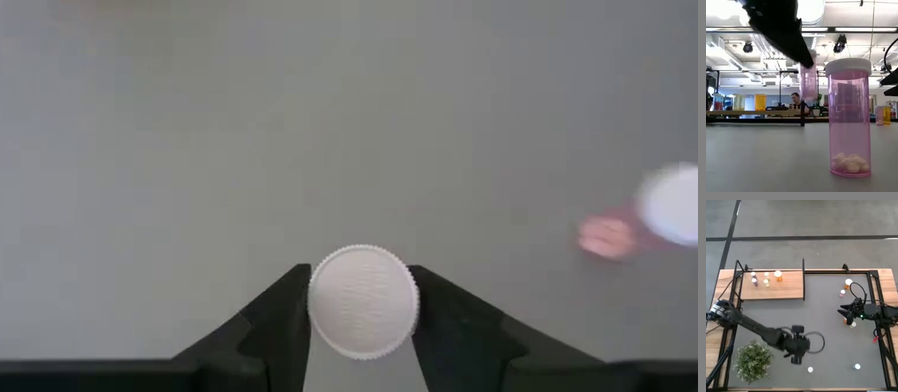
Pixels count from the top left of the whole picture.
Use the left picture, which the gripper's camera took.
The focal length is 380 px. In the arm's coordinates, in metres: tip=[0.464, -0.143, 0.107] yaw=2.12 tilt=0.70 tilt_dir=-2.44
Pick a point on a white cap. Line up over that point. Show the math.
White cap: at (363, 301)
Spot straight below the gripper: (360, 280)
Error right in the image ≈ 0.001 m
Error up in the image ≈ -0.008 m
Image right, in the arm's axes = (cos(yaw), sin(yaw)) = (cos(2.12), sin(2.12)) = (-0.522, 0.853)
Image up, in the arm's axes = (-sin(yaw), cos(yaw)) = (-0.853, -0.522)
Move = error right · image right + error up · image up = 0.001 · (-0.522, 0.853) + (-0.008) · (-0.853, -0.522) = (0.006, 0.005) m
Target = tip + move = (0.464, -0.143) + (0.006, 0.005) = (0.470, -0.138) m
Length of the move = √(0.006² + 0.005²) = 0.008 m
Lined up before the move (within 0.02 m)? 0.008 < 0.02, so yes
